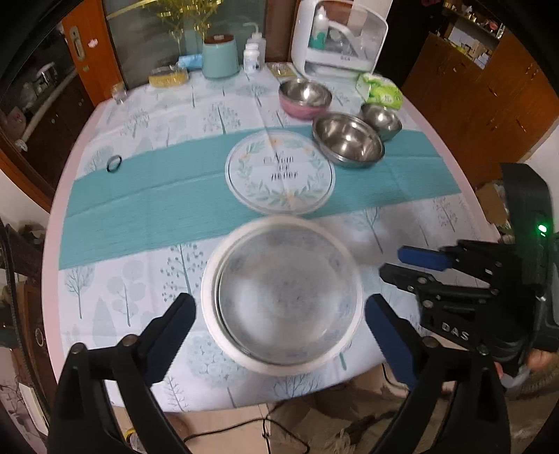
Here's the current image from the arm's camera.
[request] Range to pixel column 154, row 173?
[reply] 35.1 cm
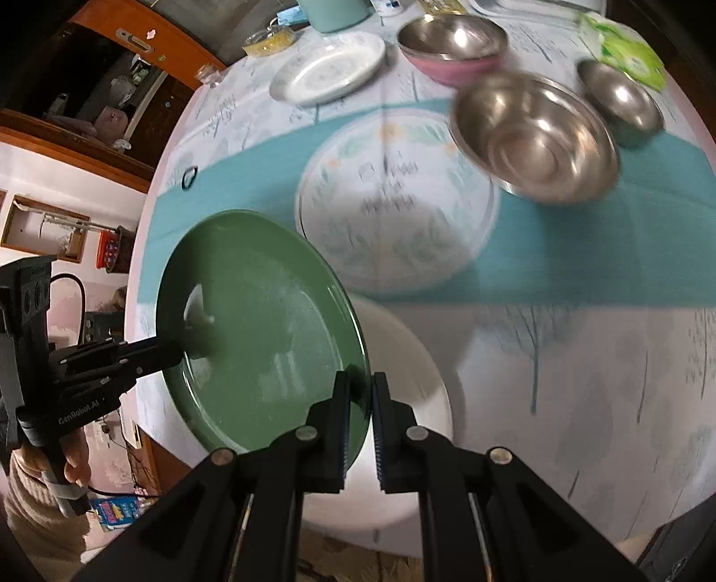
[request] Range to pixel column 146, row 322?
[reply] 38.2 cm
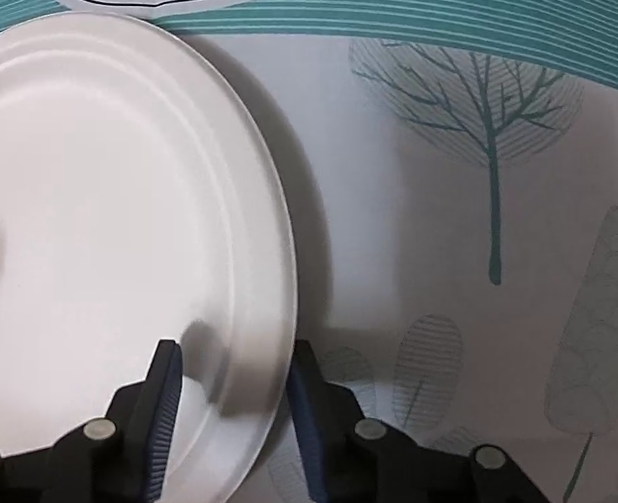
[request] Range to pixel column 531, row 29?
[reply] 13.2 cm
